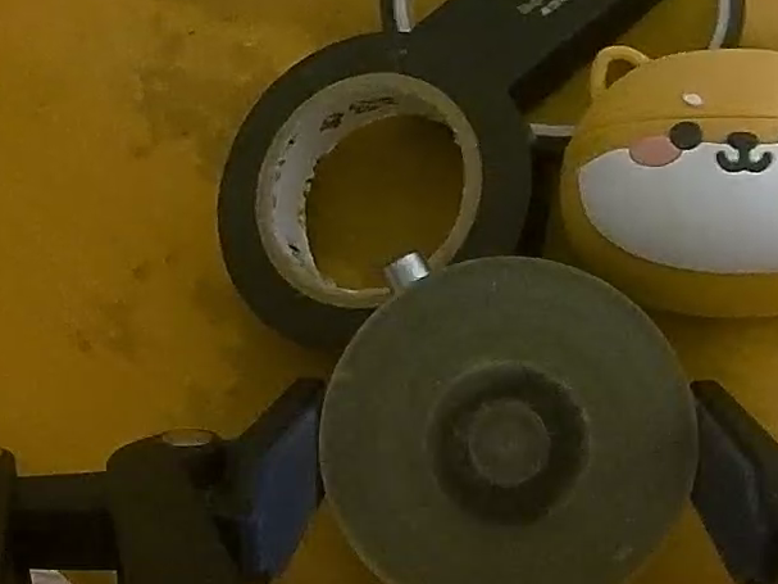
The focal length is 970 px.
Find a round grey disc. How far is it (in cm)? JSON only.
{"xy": [510, 442], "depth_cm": 13.3}
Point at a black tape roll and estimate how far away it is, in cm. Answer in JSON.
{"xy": [376, 76], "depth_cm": 20.9}
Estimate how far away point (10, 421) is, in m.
0.22
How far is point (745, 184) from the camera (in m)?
0.17
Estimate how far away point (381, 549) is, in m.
0.13
